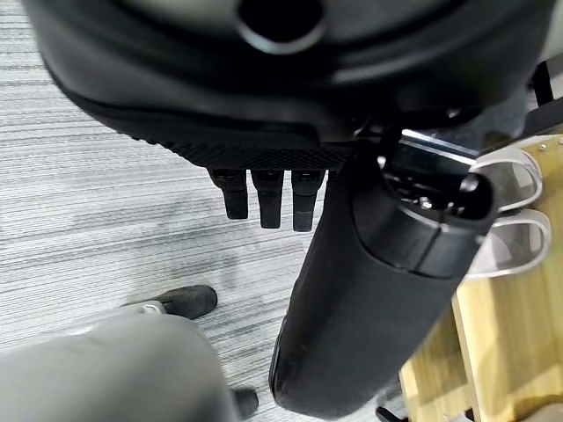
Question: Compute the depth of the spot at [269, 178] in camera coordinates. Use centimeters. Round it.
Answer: 13 cm

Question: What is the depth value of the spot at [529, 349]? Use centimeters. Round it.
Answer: 45 cm

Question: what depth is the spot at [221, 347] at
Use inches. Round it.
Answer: 21 in

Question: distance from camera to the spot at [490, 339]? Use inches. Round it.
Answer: 17 in

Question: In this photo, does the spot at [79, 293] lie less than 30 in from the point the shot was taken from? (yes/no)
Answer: yes

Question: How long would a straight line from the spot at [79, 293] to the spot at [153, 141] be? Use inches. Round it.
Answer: 22 in

